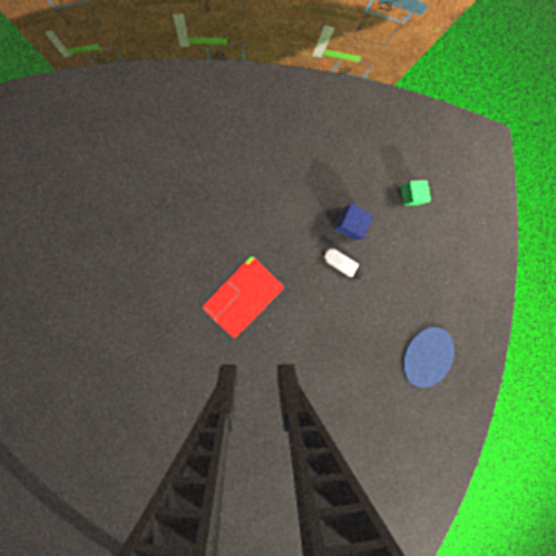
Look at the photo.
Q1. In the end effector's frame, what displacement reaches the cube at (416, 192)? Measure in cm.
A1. Move the gripper 20.3 centimetres right, 11.2 centimetres up and 23.2 centimetres forward.

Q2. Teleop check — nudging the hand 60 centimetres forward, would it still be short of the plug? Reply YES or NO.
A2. NO

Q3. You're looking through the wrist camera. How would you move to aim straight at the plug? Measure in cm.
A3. 10.6 centimetres right and 2.0 centimetres up should do it.

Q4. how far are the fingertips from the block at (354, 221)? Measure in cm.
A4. About 25.3 centimetres.

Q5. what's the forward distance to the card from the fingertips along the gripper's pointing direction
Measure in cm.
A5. I'd say 22.2 centimetres.

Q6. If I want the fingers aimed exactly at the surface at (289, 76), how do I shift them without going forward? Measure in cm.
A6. Move the gripper 4.5 centimetres right and 26.9 centimetres up.

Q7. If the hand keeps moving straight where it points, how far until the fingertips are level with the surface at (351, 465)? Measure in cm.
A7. About 19.0 centimetres, forward only.

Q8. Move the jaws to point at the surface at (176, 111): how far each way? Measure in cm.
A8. Move the gripper 10.1 centimetres left and 21.3 centimetres up.

